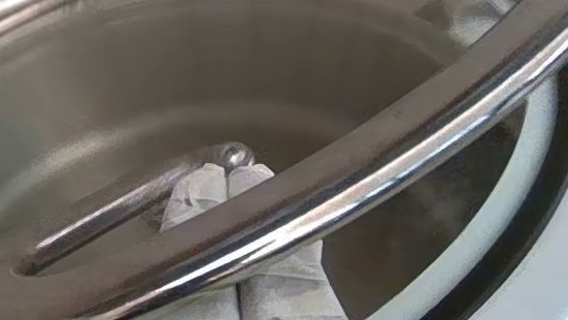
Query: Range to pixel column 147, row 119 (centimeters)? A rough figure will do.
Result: 40
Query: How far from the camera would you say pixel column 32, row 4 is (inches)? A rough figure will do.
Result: 16
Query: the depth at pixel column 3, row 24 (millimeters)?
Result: 402
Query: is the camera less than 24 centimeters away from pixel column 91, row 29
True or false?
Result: False
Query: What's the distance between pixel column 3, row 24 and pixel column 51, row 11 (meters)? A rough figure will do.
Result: 0.03
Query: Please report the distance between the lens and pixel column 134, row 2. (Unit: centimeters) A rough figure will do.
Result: 39
